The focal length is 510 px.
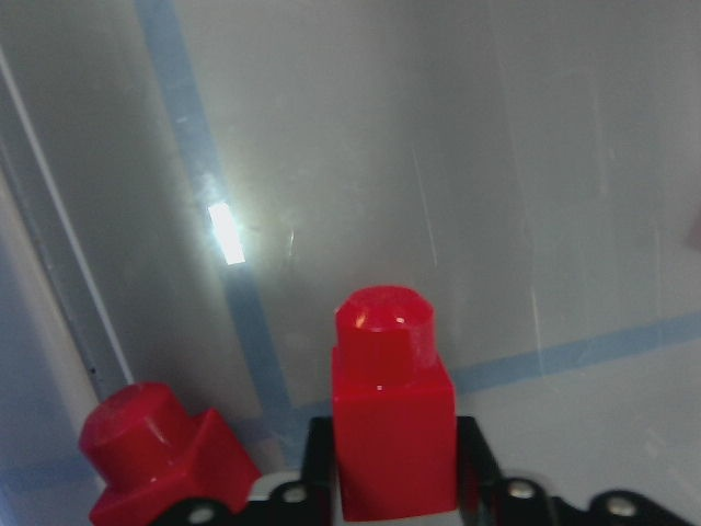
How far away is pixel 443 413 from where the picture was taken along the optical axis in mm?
130

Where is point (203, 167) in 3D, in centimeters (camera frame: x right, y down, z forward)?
(-4.3, -2.8, 14.6)

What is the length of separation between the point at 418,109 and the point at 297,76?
35 mm

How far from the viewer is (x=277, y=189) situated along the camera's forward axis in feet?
0.490

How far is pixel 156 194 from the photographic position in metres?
0.148

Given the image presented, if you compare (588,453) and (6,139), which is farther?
(588,453)

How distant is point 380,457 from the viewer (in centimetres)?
13.1

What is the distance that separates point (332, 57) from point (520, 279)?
0.088 meters

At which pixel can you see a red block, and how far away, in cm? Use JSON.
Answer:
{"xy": [392, 418], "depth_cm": 12.9}

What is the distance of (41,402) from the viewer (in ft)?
0.532

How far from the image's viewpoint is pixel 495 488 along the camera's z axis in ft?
0.376

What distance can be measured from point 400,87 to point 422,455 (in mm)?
101

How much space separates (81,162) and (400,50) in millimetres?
95

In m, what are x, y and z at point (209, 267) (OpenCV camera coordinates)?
(-0.044, 0.001, 0.154)

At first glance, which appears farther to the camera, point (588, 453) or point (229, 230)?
point (588, 453)

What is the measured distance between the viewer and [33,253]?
5.90 inches

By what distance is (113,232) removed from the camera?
150mm

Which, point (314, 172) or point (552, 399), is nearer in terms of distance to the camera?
point (314, 172)
